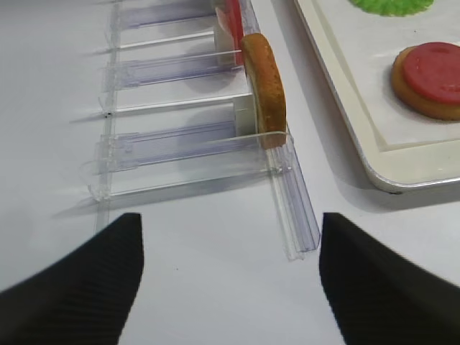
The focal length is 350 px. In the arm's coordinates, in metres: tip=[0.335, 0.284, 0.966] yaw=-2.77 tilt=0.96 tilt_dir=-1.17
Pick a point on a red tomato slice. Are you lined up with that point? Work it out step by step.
Red tomato slice: at (432, 65)
Going straight down, the gripper lands at: (242, 319)
Gap right in the picture ≈ 0.197 m
Gap up in the picture ≈ 0.226 m
Picture right, in the arm's axes = (cos(yaw), sin(yaw)) = (cos(-2.77), sin(-2.77)) = (-0.932, -0.363)
Picture up, in the arm's axes = (-sin(yaw), cos(yaw)) = (0.363, -0.932)
Move = gap right · picture right + gap up · picture up = 0.197 · (-0.932, -0.363) + 0.226 · (0.363, -0.932) = (-0.102, -0.282) m
Goal = tip + move = (0.335, 0.284) + (-0.102, -0.282) = (0.233, 0.002) m
Distance to move = √((-0.102)² + (-0.282)²) = 0.300 m
Lined up (within 0.02 m)? 0.300 ≥ 0.02, so no
